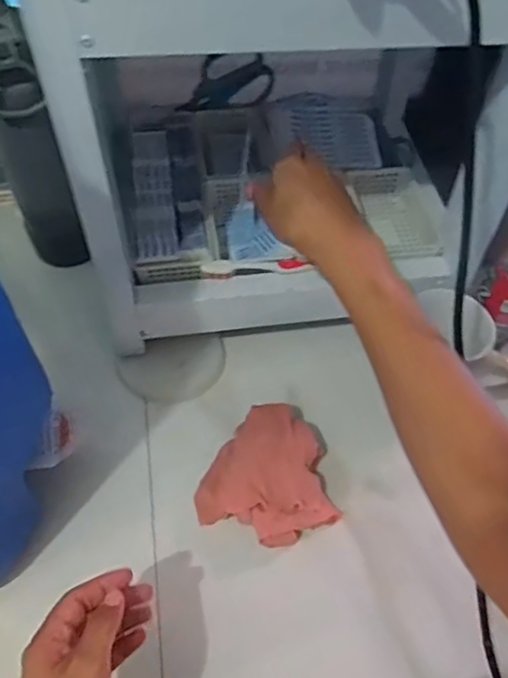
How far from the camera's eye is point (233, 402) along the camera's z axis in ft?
1.981

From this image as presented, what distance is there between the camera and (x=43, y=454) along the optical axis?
1.554ft

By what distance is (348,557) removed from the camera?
507 mm

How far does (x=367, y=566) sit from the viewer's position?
1.673 feet

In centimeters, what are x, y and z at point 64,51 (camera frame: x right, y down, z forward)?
(-11.0, -16.8, 36.0)

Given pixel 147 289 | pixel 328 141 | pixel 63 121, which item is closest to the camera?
pixel 63 121

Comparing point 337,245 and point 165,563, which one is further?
point 165,563

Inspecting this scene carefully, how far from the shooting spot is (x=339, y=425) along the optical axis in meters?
0.575

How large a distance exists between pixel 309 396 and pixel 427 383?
0.216 metres

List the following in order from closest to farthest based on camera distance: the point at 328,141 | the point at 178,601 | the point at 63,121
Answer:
the point at 63,121
the point at 178,601
the point at 328,141

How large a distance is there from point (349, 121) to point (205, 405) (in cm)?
36.7

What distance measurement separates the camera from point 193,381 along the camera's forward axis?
1.975 feet

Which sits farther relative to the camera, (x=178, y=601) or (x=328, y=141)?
(x=328, y=141)

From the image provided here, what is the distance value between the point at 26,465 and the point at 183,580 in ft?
0.522

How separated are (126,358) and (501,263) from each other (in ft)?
1.251

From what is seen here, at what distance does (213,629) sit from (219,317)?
273mm

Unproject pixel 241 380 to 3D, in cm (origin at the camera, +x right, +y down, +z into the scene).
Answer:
(-1.1, 4.3, 60.9)

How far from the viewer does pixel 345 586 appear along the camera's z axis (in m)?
0.498

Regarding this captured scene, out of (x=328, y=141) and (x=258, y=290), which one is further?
(x=328, y=141)

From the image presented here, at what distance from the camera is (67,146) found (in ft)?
1.343

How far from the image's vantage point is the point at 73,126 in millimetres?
397

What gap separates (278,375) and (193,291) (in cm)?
12.0

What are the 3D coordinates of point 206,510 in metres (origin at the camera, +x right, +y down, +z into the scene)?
(-0.040, 0.150, 0.521)
